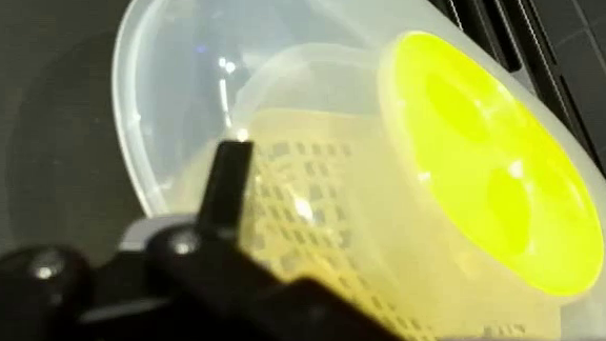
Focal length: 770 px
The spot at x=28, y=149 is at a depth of two hundred eighty-nine millimetres.
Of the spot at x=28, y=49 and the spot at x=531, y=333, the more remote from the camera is the spot at x=28, y=49.
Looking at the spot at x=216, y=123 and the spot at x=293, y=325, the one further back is the spot at x=216, y=123.
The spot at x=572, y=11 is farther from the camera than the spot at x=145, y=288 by five hundred four millimetres.
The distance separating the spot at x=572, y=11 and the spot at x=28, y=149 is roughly four hundred seventy-eight millimetres.
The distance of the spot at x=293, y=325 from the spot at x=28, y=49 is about two hundred forty-eight millimetres.
